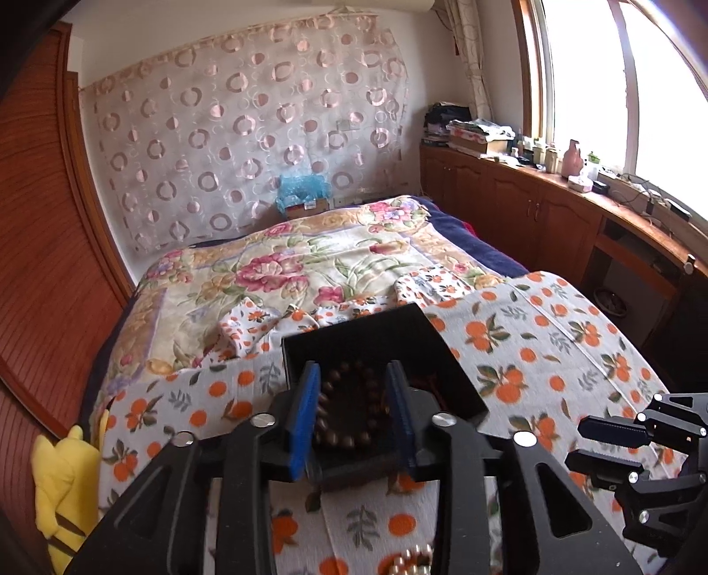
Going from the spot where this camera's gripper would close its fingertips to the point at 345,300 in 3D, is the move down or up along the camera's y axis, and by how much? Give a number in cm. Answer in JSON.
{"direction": "up", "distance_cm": 3.6}

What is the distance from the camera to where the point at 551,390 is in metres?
0.212

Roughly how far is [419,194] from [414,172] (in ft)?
0.646

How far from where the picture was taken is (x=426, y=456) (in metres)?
0.064

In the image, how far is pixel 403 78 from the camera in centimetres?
149.3

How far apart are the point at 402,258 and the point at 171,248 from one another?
173.0 centimetres

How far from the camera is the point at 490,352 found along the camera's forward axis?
0.862 feet

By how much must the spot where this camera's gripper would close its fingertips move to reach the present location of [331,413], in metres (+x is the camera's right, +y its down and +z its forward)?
(-0.019, 0.064, 0.094)

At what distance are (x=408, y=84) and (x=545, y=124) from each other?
3.440ft

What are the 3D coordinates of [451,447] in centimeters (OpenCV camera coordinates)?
(2.7, 4.0, 6.3)

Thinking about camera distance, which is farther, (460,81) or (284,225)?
(460,81)

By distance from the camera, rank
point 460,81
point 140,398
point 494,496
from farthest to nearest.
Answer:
point 460,81 > point 140,398 > point 494,496

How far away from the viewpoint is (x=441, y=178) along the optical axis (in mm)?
1817

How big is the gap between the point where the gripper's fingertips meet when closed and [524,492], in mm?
97

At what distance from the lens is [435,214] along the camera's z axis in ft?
4.036

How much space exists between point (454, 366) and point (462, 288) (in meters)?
0.643

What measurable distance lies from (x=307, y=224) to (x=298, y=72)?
1174 mm

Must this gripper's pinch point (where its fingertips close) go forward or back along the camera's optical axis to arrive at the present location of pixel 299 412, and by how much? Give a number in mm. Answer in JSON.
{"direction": "back", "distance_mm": 47}

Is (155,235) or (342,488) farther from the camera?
(155,235)

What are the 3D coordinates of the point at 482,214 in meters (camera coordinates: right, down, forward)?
(0.821, -0.550, 1.529)

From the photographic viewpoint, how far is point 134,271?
1641 millimetres

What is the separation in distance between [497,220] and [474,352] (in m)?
1.478

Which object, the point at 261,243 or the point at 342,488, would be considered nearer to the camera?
the point at 342,488

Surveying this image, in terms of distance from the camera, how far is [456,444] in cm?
6.4

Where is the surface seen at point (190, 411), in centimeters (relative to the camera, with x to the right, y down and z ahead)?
(-17.1, 11.7, 23.3)

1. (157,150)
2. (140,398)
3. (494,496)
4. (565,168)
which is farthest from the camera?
(157,150)

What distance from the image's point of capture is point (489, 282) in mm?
792
